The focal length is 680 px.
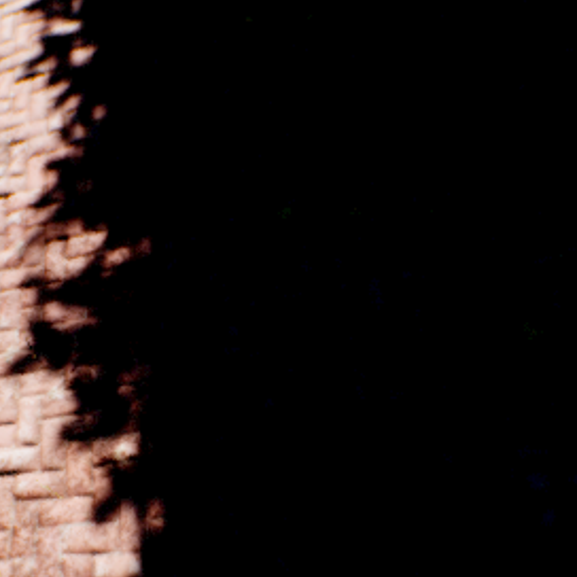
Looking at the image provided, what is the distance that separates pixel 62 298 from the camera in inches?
171

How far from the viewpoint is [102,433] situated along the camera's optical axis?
12.3 feet

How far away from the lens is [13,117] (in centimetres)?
541

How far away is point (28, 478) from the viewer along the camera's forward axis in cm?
370

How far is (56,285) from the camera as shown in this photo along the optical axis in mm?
4417

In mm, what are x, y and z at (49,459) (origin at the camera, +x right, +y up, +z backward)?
(-1404, -1003, -3736)

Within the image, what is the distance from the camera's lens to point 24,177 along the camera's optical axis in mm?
5034

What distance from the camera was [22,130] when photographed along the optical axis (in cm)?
531

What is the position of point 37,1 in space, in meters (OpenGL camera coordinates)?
(-2.21, 2.43, -6.12)

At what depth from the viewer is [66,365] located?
160 inches

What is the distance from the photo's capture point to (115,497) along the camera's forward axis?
3518 millimetres
